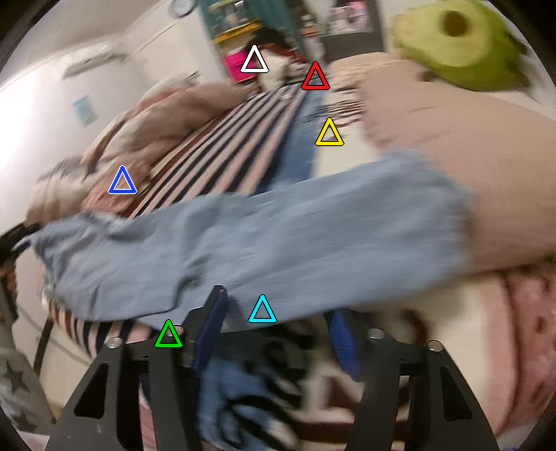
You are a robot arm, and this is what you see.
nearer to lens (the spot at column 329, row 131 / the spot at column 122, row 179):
The spot at column 329, row 131
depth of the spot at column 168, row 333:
0.069 meters
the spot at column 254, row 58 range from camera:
1.511 meters
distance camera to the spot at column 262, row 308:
0.123 meters
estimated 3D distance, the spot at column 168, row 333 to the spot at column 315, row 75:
2.023 meters
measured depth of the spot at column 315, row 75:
1.447 meters
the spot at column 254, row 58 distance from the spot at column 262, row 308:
2.241 meters
